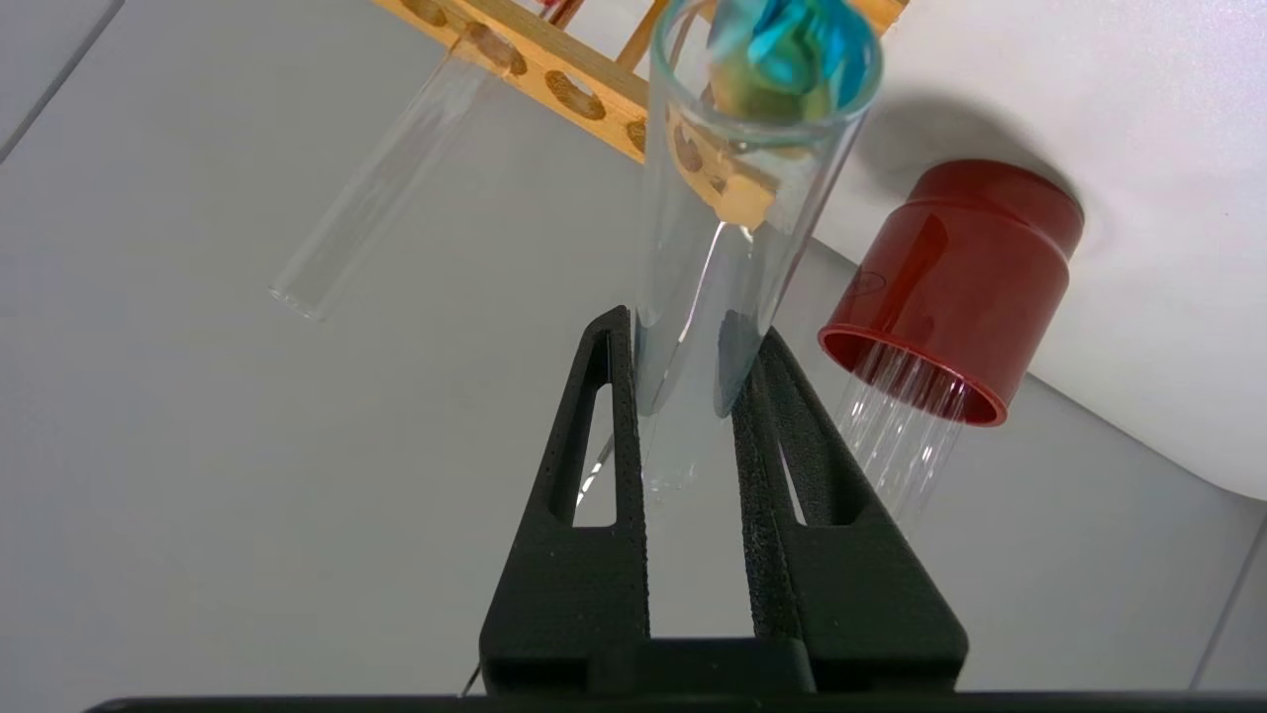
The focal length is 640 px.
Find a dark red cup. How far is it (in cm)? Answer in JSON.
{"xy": [961, 280], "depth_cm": 24.3}
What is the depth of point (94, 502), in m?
0.377
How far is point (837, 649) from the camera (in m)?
0.066
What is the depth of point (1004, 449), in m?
0.430
